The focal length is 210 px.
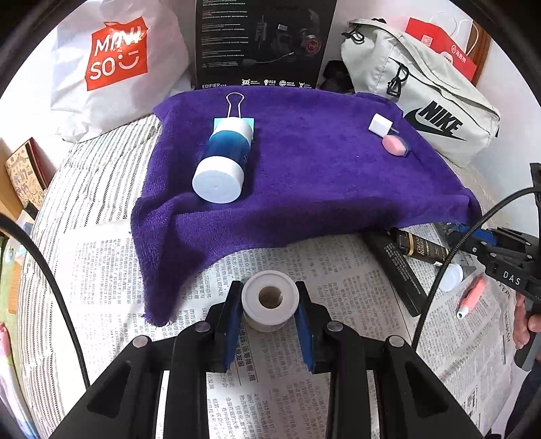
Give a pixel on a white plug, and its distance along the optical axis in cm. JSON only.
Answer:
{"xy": [379, 124], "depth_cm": 23.1}

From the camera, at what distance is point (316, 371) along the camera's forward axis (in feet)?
0.213

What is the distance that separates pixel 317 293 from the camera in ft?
0.428

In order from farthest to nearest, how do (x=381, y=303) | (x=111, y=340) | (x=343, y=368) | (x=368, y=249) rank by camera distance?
(x=368, y=249)
(x=381, y=303)
(x=111, y=340)
(x=343, y=368)

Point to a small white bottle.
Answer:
(451,277)

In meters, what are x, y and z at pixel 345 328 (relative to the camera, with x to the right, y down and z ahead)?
(0.032, 0.038, 0.074)

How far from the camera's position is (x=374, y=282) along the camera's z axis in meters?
0.137

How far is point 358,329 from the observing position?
0.118 m

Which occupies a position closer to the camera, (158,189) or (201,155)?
(158,189)

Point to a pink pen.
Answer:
(472,297)

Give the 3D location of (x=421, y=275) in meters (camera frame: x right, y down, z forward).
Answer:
(0.135, 0.036, 0.143)

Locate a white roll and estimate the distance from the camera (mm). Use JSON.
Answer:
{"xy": [269, 283], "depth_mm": 103}

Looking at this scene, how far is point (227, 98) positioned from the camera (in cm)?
21.2

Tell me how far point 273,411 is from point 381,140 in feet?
1.053

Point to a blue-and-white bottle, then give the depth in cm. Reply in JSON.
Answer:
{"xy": [225, 162], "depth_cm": 13.1}

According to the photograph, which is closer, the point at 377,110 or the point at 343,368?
the point at 343,368

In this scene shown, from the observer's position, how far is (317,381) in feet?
0.325

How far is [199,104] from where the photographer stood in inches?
8.09

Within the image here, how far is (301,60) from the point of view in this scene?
0.250 m

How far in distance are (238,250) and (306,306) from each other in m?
0.063

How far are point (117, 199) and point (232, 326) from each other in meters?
0.163

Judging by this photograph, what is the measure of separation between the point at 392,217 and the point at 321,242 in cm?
6.3

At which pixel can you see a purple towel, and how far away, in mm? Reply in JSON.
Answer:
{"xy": [321, 189], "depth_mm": 172}
